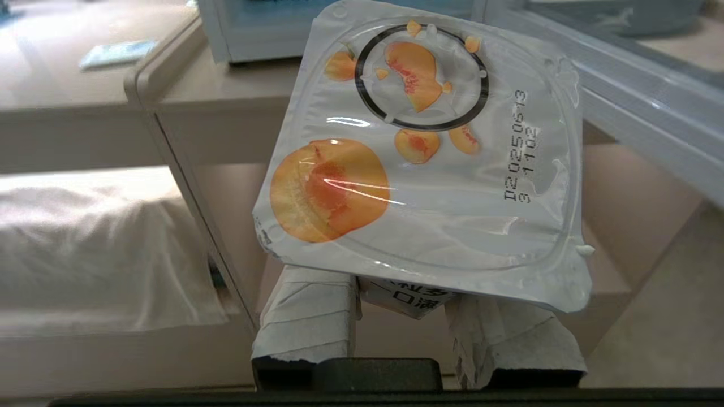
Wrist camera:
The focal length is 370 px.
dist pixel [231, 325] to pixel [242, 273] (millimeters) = 177
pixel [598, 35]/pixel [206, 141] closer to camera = pixel [598, 35]
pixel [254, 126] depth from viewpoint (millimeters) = 475
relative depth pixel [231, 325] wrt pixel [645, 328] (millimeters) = -409
